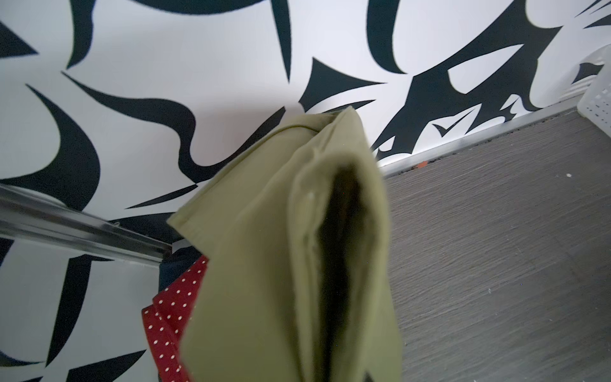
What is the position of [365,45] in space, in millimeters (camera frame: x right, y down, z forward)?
(58, -141, 234)

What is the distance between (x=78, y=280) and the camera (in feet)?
0.933

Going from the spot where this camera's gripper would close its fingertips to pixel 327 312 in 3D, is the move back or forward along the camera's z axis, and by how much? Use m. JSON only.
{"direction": "back", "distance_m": 0.017}

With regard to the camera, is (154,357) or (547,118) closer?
(154,357)

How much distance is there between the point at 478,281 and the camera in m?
0.327

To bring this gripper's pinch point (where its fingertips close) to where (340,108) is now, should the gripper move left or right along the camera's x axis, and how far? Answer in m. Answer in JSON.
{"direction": "right", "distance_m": 0.039}

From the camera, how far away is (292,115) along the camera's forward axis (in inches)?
10.88

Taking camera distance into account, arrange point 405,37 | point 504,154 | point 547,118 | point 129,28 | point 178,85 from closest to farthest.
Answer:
point 129,28
point 178,85
point 405,37
point 504,154
point 547,118

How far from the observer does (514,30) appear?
0.283 m

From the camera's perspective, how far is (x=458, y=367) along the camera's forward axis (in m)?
0.287

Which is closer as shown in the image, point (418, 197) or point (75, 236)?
point (75, 236)

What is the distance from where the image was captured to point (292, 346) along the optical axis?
0.210 feet

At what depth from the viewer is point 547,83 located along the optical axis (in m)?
0.407

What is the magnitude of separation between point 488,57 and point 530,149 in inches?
8.95

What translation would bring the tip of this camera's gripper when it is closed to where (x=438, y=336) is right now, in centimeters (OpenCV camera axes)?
(17.9, 15.2, 20.9)

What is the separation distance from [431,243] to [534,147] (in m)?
0.288

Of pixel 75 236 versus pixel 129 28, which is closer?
pixel 129 28

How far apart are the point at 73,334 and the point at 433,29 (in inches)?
21.58

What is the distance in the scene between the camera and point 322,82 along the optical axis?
9.95 inches

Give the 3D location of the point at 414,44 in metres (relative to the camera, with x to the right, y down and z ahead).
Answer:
(0.120, -0.153, 0.253)

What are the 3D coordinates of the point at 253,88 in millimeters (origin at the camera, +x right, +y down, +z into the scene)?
(-63, -95, 230)

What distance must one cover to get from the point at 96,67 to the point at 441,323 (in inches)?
18.62

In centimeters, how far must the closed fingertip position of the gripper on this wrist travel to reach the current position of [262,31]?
20.5

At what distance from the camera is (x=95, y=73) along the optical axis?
17.2 cm

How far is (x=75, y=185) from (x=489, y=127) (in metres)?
0.708

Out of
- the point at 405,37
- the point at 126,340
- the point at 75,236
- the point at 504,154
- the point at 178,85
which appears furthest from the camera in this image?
the point at 504,154

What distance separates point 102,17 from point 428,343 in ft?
1.539
